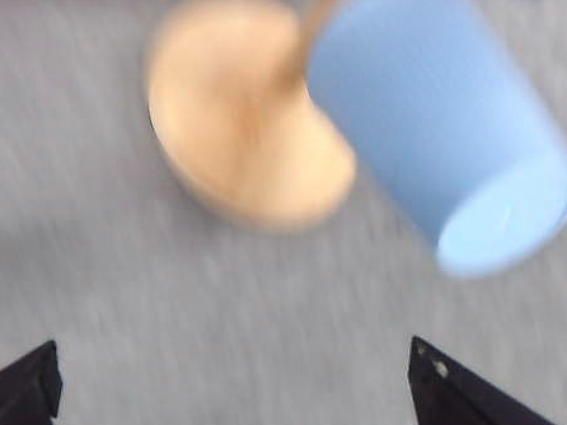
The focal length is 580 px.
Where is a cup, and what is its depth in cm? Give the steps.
Location: (409, 73)
Edge pixels: (374, 174), (515, 66)
Apparent size = √((515 − 374)² + (174 − 66)²) = 178 px
True size ≈ 7.0 cm
Depth = focal length × true size / apparent size = 580 × 7.0 / 178 = 22.8 cm
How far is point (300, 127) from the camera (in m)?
0.381
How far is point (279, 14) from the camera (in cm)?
40.8
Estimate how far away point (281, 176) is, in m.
0.365
